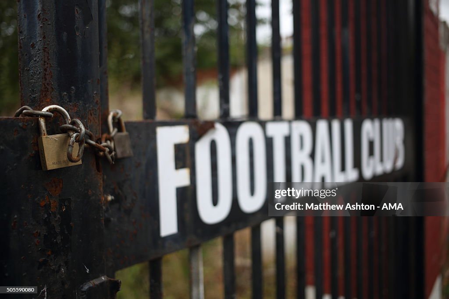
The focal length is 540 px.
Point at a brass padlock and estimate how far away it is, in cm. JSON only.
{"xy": [55, 143], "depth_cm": 65.5}
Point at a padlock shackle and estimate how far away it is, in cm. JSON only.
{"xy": [52, 110], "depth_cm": 66.7}
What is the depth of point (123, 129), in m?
0.771
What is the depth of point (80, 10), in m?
0.716
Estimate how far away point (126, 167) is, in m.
0.790
